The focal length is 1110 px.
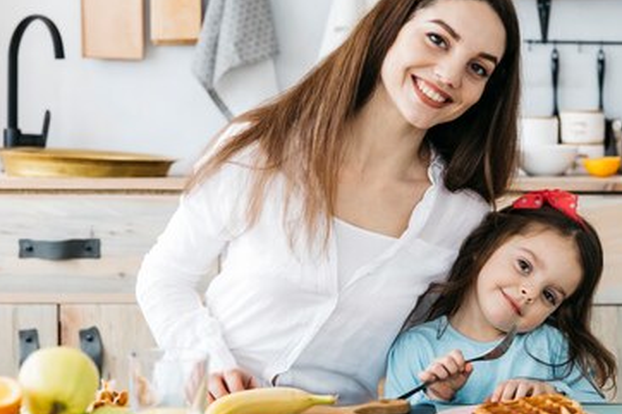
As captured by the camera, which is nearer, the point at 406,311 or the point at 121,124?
the point at 406,311

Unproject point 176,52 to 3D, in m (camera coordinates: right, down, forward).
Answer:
(-0.39, -0.44, 3.22)

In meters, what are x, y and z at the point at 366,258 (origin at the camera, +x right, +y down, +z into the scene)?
(0.09, 0.09, 1.85)

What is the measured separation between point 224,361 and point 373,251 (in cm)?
30

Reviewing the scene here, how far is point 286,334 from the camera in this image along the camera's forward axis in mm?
1861

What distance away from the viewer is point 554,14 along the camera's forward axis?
10.4ft

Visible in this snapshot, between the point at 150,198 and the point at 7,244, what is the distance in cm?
36

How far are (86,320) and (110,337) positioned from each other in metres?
0.07

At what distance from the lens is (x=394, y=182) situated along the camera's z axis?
6.35 feet

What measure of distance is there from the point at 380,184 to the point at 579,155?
4.07 ft

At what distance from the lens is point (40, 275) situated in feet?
8.91

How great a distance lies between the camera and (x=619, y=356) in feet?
8.69

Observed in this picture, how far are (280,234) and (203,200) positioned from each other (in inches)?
5.7

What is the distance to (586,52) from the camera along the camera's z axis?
3.16 metres

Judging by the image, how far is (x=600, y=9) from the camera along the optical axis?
315cm

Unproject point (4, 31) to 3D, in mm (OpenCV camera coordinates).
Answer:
(-873, -501, 3226)

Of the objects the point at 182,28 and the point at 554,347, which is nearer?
the point at 554,347

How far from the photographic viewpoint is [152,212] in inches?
107

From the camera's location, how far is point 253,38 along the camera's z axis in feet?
10.0

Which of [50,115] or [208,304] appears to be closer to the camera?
[208,304]

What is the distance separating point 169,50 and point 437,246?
5.10 ft
